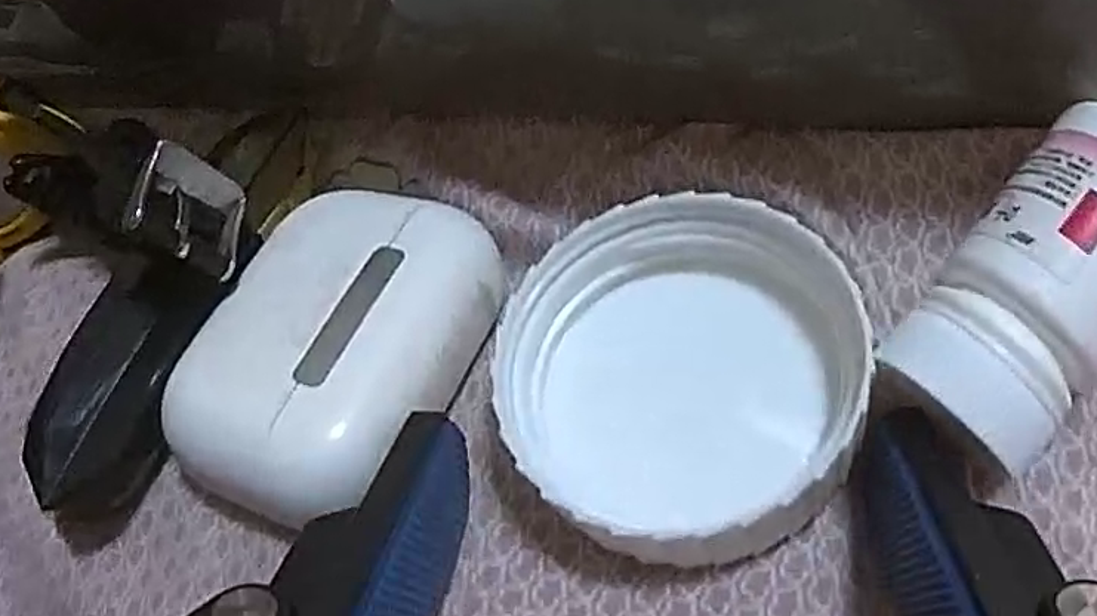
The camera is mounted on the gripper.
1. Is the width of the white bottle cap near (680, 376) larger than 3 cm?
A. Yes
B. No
A
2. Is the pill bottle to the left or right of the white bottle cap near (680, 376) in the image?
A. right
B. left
A
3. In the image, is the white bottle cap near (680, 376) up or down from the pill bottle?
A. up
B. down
B
